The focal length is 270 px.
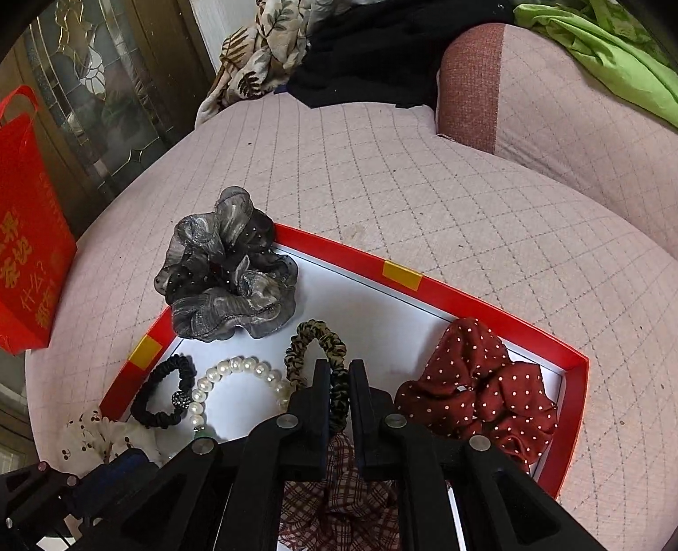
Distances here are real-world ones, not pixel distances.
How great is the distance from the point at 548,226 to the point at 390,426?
25.1 cm

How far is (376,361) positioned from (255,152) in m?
0.338

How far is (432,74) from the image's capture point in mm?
343

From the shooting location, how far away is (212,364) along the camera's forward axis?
163 mm

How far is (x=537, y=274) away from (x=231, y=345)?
236 mm

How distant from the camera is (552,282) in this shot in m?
0.170

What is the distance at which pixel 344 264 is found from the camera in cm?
18.8

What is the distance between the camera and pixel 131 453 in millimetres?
85

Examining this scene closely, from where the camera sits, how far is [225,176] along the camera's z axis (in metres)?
0.333

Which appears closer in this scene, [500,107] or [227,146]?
[500,107]

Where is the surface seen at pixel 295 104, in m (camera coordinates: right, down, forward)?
(-0.078, -0.321, 0.434)

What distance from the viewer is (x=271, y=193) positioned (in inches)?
11.21

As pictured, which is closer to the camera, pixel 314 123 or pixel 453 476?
pixel 453 476

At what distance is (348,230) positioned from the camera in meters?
0.233

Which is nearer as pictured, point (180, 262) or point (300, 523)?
point (300, 523)

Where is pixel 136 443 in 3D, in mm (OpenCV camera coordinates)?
(-127, 102, 111)

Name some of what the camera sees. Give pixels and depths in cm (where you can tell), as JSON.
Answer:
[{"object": "leopard-print hair tie", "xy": [316, 345]}, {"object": "red bag", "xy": [16, 239]}, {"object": "dark red polka-dot scrunchie", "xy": [478, 390], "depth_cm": 11.2}]

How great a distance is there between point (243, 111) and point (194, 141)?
0.398 ft
